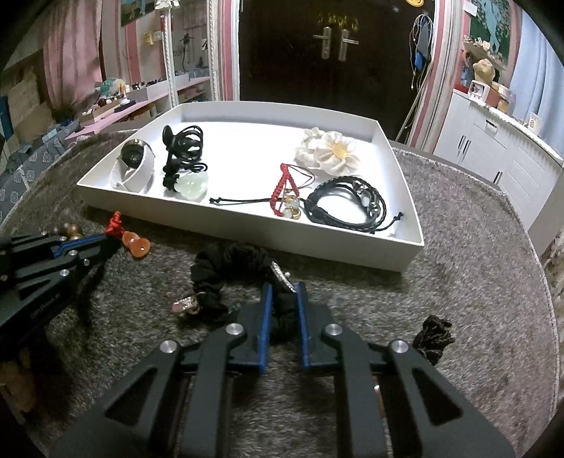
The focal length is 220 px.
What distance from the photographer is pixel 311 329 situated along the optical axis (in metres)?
0.08

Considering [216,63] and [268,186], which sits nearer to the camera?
[268,186]

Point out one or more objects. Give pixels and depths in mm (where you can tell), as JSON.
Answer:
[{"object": "black scrunchie", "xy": [229, 262], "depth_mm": 126}, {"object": "dark knotted cord", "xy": [433, 334]}]

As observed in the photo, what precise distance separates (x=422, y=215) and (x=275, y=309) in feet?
0.60

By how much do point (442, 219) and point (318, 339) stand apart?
207 mm

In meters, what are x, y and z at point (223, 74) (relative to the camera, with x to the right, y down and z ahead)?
(-0.421, -1.125, 1.220)

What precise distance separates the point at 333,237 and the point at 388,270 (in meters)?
0.06

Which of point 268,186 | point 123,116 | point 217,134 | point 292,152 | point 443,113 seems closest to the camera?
point 268,186

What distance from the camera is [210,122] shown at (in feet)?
1.04

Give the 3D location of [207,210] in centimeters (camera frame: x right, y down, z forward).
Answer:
(-4.9, -1.4, 13.6)

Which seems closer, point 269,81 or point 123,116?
point 123,116

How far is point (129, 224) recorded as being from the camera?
0.16 metres

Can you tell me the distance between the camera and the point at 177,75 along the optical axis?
125.3 cm

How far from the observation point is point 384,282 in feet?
0.46

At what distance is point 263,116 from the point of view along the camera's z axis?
306mm

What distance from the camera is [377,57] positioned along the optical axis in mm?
1086

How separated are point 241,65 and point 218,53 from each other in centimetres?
34.5

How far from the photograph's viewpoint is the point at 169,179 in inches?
7.28
